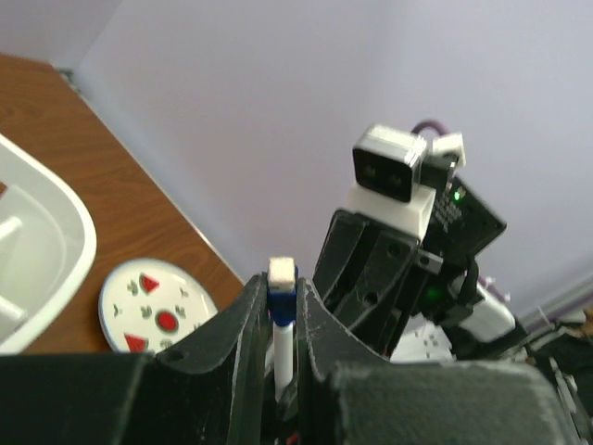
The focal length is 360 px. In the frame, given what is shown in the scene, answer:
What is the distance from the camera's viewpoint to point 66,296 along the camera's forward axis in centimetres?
28.1

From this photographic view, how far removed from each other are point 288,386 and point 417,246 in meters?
0.110

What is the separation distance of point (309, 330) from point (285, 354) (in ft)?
0.296

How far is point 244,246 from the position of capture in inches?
32.42

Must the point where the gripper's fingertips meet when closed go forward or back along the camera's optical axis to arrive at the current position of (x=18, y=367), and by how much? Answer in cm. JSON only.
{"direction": "back", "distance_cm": 11.5}

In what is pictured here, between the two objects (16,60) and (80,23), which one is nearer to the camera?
(16,60)

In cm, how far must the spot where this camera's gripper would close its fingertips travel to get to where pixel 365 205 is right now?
11.6

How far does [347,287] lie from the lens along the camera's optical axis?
22.5cm

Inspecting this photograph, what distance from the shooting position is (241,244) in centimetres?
82.4

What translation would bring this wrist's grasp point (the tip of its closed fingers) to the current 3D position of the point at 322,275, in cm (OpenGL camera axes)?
(2.1, -0.7, -7.8)

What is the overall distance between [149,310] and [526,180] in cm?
68.0

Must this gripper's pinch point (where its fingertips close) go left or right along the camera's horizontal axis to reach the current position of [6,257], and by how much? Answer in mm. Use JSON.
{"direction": "left", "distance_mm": 289}

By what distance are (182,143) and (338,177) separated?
35.7 cm

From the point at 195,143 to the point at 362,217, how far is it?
2.121 feet

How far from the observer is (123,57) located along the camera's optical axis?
0.790 m

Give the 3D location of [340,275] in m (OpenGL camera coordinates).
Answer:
(0.023, -0.031, -0.223)

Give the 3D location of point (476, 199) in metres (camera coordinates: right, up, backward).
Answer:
(0.135, 0.020, -0.278)

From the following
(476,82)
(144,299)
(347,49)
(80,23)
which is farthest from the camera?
(80,23)

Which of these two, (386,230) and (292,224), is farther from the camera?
(292,224)

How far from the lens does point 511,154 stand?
65.0cm

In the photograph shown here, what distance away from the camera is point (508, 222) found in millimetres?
679

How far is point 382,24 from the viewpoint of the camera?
65.5 centimetres

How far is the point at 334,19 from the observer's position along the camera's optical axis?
0.672 metres

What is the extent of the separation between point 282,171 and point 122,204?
0.313 m

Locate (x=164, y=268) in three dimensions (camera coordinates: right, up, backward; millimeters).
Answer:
(-230, -72, -601)

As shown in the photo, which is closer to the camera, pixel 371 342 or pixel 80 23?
pixel 371 342

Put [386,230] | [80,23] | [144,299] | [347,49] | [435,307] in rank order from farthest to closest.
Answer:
[80,23], [347,49], [144,299], [435,307], [386,230]
